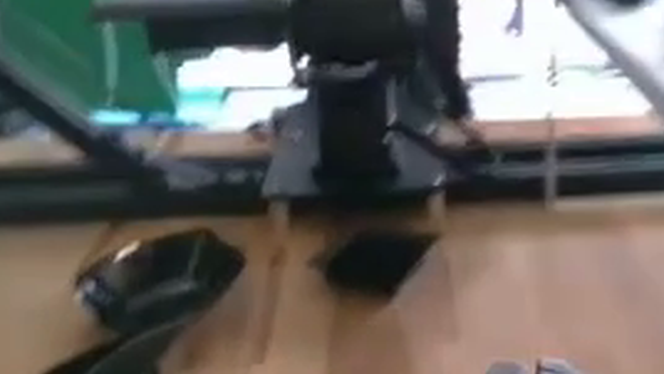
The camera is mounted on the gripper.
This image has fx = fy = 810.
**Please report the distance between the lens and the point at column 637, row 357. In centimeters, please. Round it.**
38

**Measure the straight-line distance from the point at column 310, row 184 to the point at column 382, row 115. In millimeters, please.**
68

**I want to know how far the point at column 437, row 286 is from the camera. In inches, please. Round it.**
18

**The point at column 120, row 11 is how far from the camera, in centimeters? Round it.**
96

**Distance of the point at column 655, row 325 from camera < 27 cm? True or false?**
False

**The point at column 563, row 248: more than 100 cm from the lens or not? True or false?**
False

